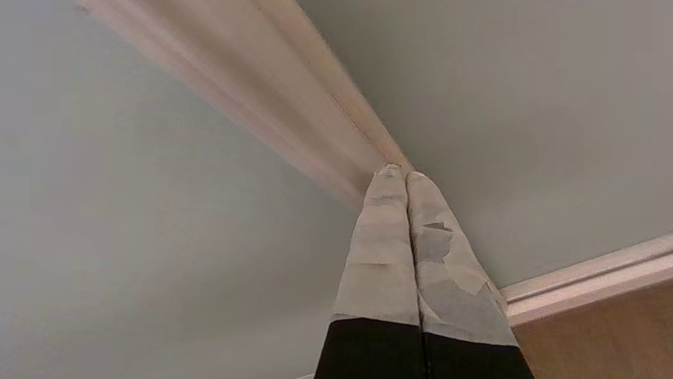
Is it more than 300 millimeters from the camera to the point at (580, 274)? (yes/no)
yes
Is the point at (570, 354) less than 1000 millimeters out from the lens? (yes/no)
yes
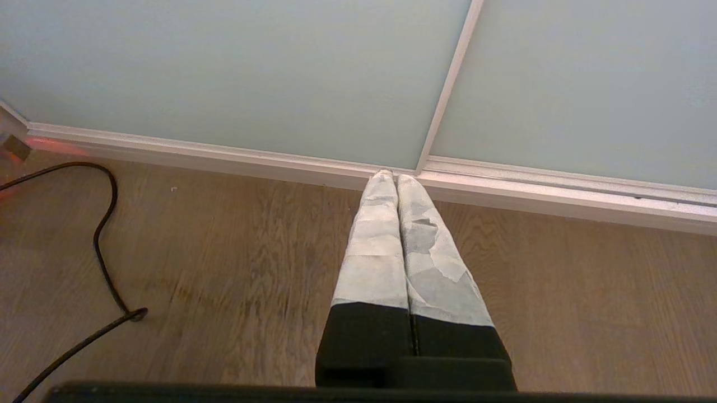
Is it more than 340 millimeters from the camera to the point at (194, 121)? (yes/no)
yes
Is the point at (348, 93) less than 300 millimeters out from the lens? (yes/no)
no
